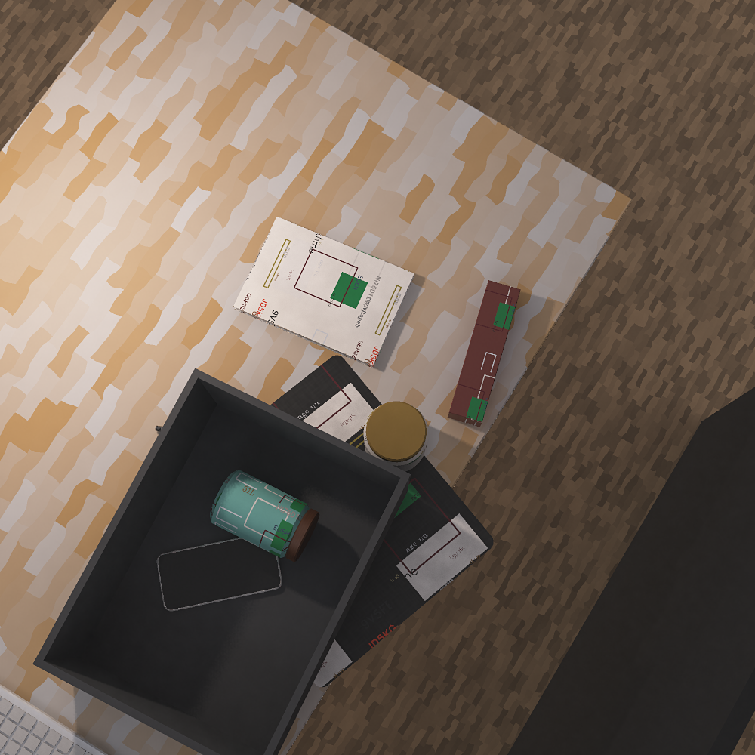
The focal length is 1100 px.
Prompt: how far away is the jar seen at (396, 434) from the camera in this shot
In m, please.
Response: 1.43 meters

Prompt: which one is more distant the point at (302, 747) or the box seen at (484, 353)
Response: The point at (302, 747)

Prompt: Which is at a greater distance from the camera, the book seen at (324, 291) or the point at (655, 264)?
Response: The point at (655, 264)

Prompt: What's the as-the-crow-flies distance from the box seen at (484, 353) to the book seen at (324, 291) in m?
Response: 0.24 meters

Prompt: Quick check: how far is the phone seen at (216, 573) from the jar seen at (396, 434) in m?
Response: 0.31 meters

Prompt: How far is the point at (302, 747) from the point at (306, 726) in m?
Response: 0.04 meters

Prompt: For this photo, is the point at (469, 475) or the point at (404, 448) closer to the camera?
Response: The point at (404, 448)

Prompt: Could you check which is nearer to the camera, the phone seen at (216, 573) or the point at (306, 726)?
Response: The phone seen at (216, 573)

